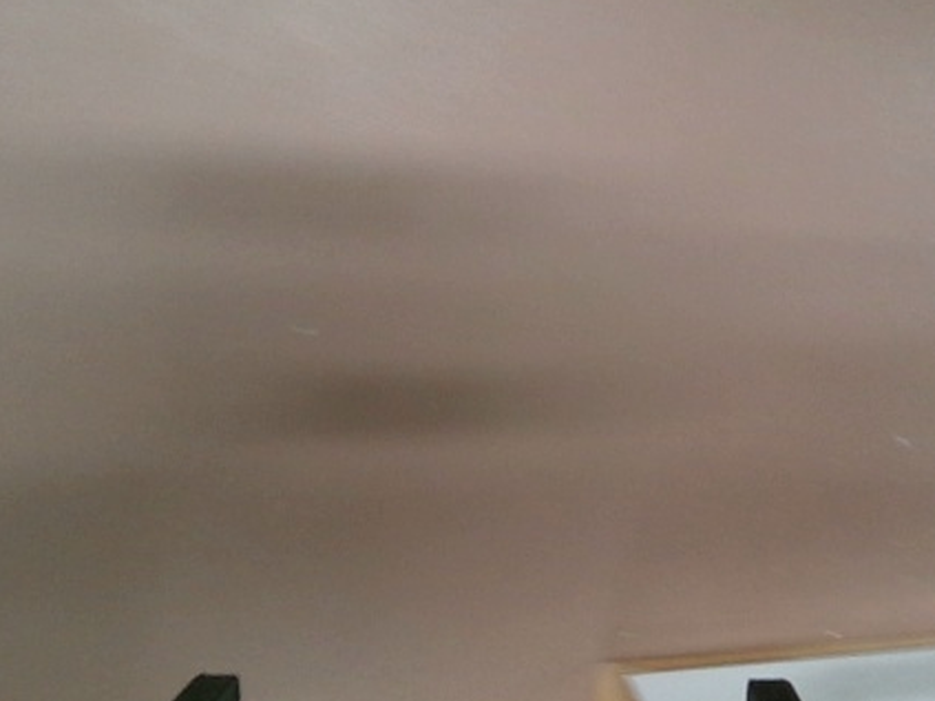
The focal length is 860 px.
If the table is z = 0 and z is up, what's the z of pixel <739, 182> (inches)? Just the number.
0.0
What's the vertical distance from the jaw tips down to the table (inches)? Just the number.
10.9
